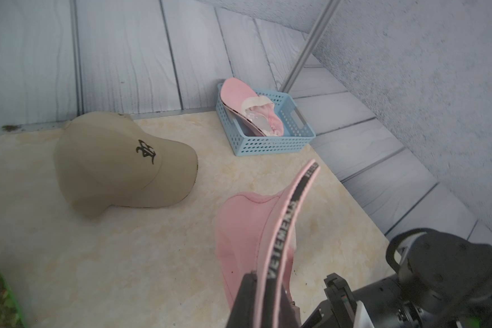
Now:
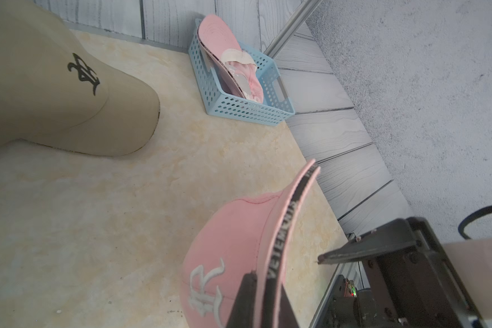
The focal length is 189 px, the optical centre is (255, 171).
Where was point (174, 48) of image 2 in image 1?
[204, 109]
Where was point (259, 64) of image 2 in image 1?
[276, 101]
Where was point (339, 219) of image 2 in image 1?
[387, 234]
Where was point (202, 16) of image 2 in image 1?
[222, 80]
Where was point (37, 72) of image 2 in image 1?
[120, 159]
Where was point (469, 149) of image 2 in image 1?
out of view
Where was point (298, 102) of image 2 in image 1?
[319, 123]
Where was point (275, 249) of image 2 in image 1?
on the gripper
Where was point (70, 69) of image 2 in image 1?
[137, 151]
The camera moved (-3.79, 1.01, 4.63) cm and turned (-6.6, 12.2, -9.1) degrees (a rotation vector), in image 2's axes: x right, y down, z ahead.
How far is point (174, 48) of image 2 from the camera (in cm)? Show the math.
Same point in image 1: (204, 109)
Lens distortion: small, but non-square pixels can throw off triangulation
Estimated depth ~ 46.4 cm
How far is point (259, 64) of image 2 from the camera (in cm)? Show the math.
Same point in image 1: (276, 101)
Lens distortion: small, but non-square pixels can throw off triangulation
Estimated depth ~ 61.0 cm
